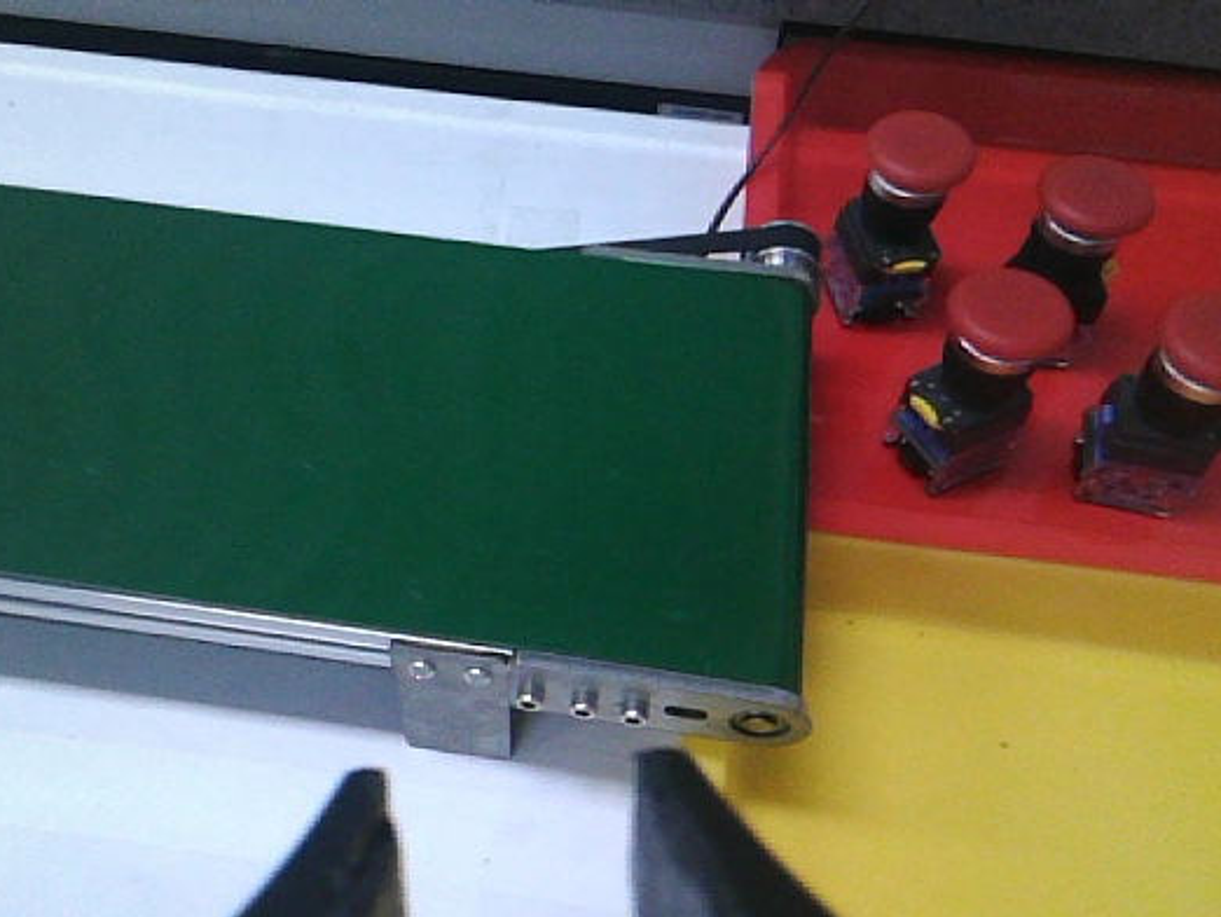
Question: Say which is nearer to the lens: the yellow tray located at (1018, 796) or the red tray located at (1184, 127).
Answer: the yellow tray

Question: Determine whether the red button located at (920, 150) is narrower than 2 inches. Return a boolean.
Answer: true

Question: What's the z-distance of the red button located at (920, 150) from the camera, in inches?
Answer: 16.0 inches

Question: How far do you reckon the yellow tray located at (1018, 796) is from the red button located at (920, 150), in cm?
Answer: 22.1 centimetres

